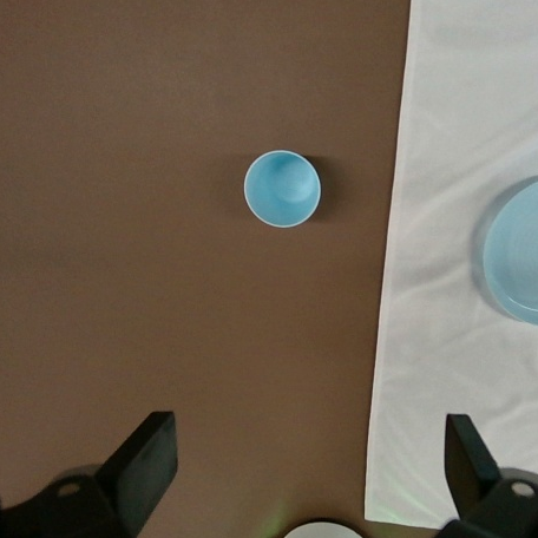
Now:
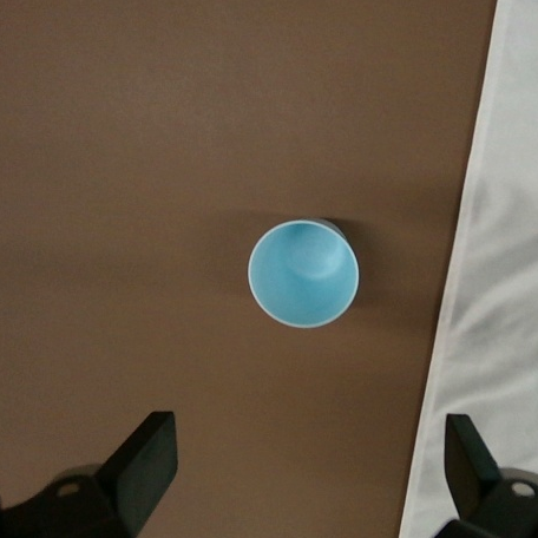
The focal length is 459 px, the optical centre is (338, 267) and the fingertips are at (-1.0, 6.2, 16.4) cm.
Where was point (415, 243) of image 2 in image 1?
[366, 169]
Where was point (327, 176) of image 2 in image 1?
[298, 123]
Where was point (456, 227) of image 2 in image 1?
[395, 156]
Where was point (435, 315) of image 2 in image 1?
[385, 224]
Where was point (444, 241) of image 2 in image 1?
[387, 167]
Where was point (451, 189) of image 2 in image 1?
[390, 128]
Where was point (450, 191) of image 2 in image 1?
[389, 129]
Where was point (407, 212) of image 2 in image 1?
[358, 147]
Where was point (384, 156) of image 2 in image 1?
[338, 106]
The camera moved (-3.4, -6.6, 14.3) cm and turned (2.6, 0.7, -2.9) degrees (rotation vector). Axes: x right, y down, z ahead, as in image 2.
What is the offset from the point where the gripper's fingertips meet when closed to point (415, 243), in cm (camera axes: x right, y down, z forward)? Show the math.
Match in image 1: (366, 169)
Lens distortion: small
Corrected for the turn = (366, 169) rotated by (-2.6, -0.7, 2.9) degrees = (365, 192)
Disparity in y = 192 − 243 = -51 px
Pixels from centre = 192 − 267 = -75 px
Depth = (focal length × move down − pixels from centre × move ahead) ÷ disparity = (459 × (-6.6) − (-75) × 14.3) ÷ (-51) = (-3029.4 − (-1072.5)) ÷ (-51) = -1956.9 ÷ (-51) = 38.4 cm
Right of the camera = (x − centre x) × depth ÷ focal length = (415 − 338) × 38.4 ÷ 459 = 6.4 cm
Down from the camera = (y − centre y) × depth ÷ focal length = (243 − 267) × 38.4 ÷ 459 = -2.0 cm
Offset = (right, down, depth) − fingertips = (6.4, -2.0, 38.4) − (-1.0, 6.2, 16.4) = (7.4, -8.2, 22.0) cm
Between the fingers? no
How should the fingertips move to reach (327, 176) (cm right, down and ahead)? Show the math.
Match in image 1: (298, 123)
Lens distortion: small
Corrected for the turn = (298, 123) rotated by (-2.6, -0.7, 2.9) degrees = (300, 143)
Disparity in y = 143 − 176 = -33 px
Pixels from centre = 143 − 267 = -124 px
Depth = (focal length × move down − pixels from centre × move ahead) ÷ disparity = (459 × (-6.6) − (-124) × 14.3) ÷ (-33) = (-3029.4 − (-1773.2)) ÷ (-33) = -1256.2 ÷ (-33) = 38.1 cm
Right of the camera = (x − centre x) × depth ÷ focal length = (327 − 338) × 38.1 ÷ 459 = -0.9 cm
Down from the camera = (y − centre y) × depth ÷ focal length = (176 − 267) × 38.1 ÷ 459 = -7.6 cm
Offset = (right, down, depth) − fingertips = (-0.9, -7.6, 38.1) − (-1.0, 6.2, 16.4) = (0.1, -13.8, 21.7) cm
Between the fingers? no
